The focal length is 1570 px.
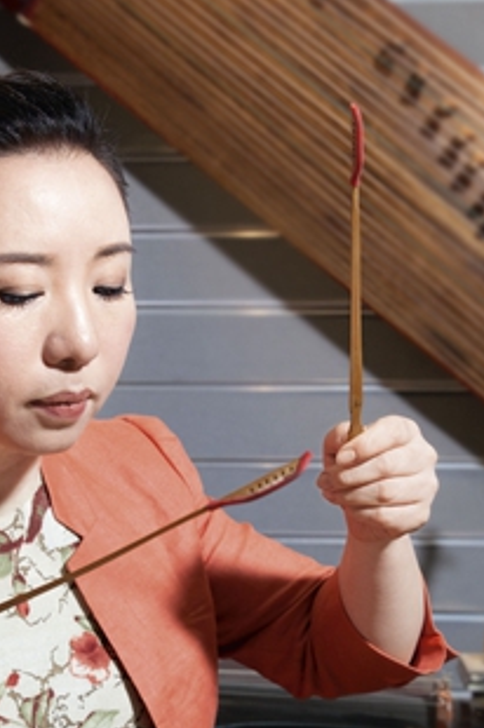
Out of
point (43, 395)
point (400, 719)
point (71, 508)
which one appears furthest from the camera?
point (400, 719)

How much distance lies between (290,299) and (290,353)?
11cm

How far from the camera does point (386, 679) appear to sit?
4.47ft

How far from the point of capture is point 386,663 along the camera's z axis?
1.34 metres

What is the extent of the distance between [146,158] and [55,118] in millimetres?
1965

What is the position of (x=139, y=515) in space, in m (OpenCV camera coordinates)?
(-0.10, 0.14, 1.46)

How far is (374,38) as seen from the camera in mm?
2934

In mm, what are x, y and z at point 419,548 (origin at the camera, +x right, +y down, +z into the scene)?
(355, 370, 3136)

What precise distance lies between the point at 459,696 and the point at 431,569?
124 centimetres

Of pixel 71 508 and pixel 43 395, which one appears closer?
pixel 43 395

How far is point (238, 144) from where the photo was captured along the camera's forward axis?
2.94m

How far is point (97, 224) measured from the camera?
4.00 feet

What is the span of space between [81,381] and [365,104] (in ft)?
5.97

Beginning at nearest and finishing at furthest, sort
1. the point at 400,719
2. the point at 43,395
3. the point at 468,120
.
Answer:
1. the point at 43,395
2. the point at 400,719
3. the point at 468,120

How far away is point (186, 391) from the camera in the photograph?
3233 mm

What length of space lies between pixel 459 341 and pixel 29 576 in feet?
5.41

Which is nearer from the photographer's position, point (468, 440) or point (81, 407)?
point (81, 407)

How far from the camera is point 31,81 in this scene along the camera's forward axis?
1291mm

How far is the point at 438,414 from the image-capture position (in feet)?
10.3

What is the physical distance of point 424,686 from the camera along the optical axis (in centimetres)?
190

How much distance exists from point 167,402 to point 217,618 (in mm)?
1738

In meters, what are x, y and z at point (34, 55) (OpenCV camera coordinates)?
(-0.43, -0.63, 3.27)
